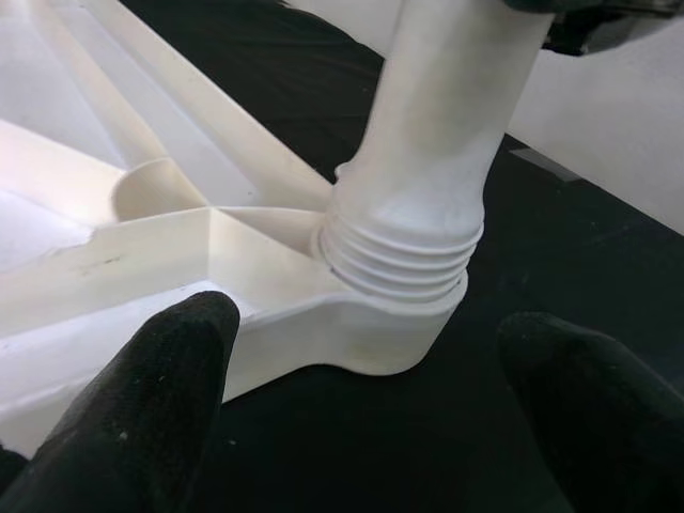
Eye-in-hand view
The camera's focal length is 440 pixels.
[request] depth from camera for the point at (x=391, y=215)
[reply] 151 mm, roughly.
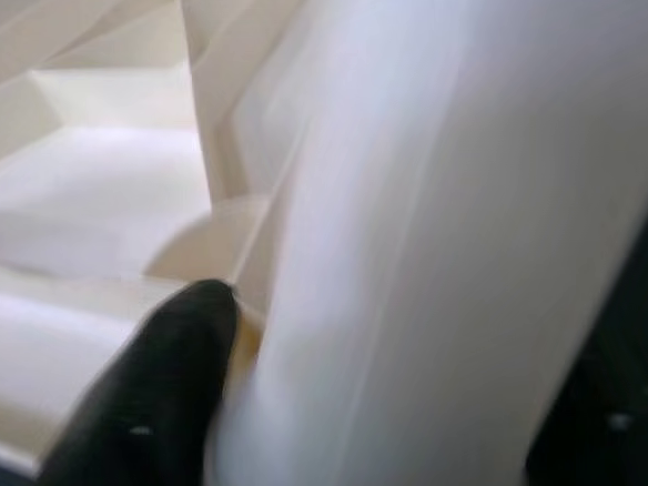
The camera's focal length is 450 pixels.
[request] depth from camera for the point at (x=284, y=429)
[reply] 61 mm, roughly.
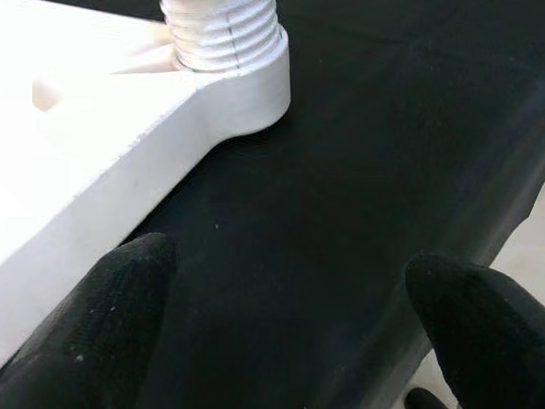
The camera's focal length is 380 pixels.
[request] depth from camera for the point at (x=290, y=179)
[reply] 187 mm, roughly.
